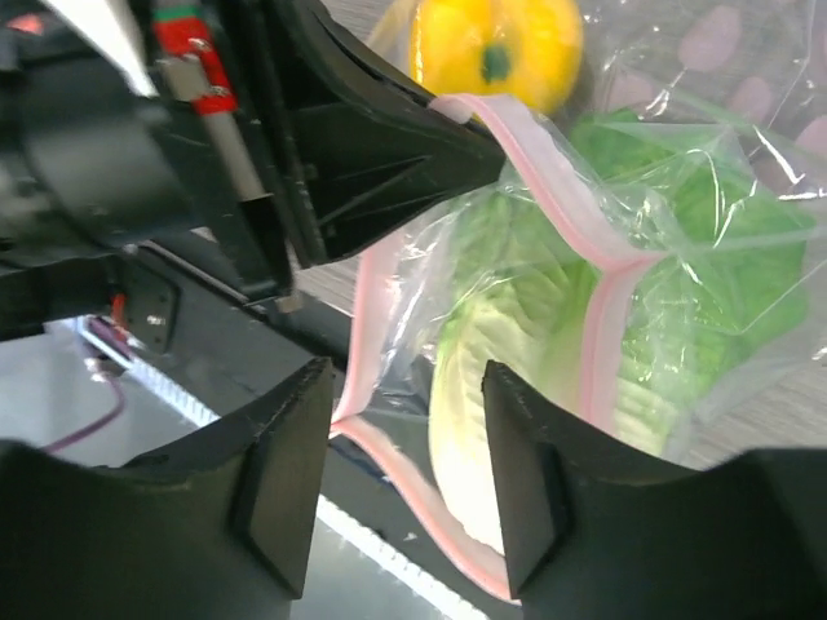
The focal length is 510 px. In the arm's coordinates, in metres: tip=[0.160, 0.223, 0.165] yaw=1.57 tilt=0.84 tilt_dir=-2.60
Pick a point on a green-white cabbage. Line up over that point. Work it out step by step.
Green-white cabbage: pixel (516, 349)
Where the gripper would land: (463, 341)
Gap right in the picture ~ 0.020 m
Gap up in the picture ~ 0.000 m
Picture right, in the arm's axes = (cos(yaw), sin(yaw)) = (cos(1.57), sin(1.57)) = (0.001, 1.000)
Picture up, in the arm's axes = (-sin(yaw), cos(yaw)) = (-1.000, 0.001)
Move = gap right * picture right + gap up * picture up = 0.020 * (0.001, 1.000) + 0.000 * (-1.000, 0.001) = (0.000, 0.020) m
New position = tip + move = (0.160, 0.223) + (0.000, 0.020) = (0.160, 0.243) m
Length of the move = sqrt(0.000**2 + 0.020**2) = 0.02000 m
Lined up to begin with (within 0.02 m)? 0.02000 >= 0.02, so no
